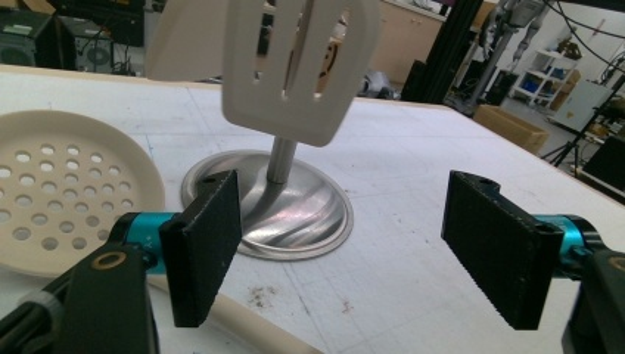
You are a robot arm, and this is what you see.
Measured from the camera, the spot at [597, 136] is 3444 mm away.
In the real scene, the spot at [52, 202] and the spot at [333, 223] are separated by 193 mm, point to point.
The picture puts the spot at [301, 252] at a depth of 237 mm.
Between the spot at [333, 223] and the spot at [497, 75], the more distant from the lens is the spot at [497, 75].
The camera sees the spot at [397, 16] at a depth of 2977 mm.
